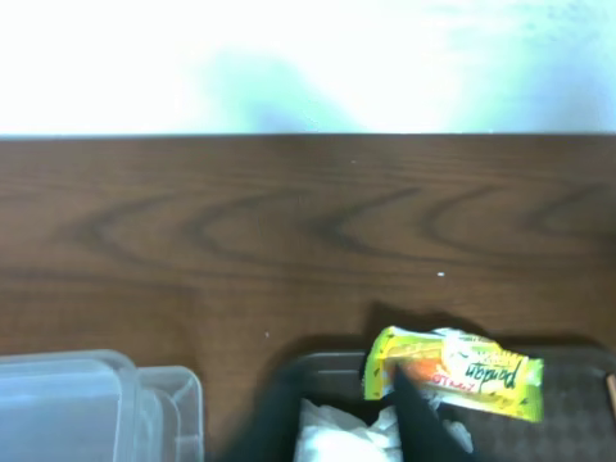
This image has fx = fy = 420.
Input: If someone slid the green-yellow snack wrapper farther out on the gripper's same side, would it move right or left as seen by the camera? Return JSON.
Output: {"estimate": "right"}
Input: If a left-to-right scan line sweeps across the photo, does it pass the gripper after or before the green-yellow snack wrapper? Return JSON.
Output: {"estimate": "before"}
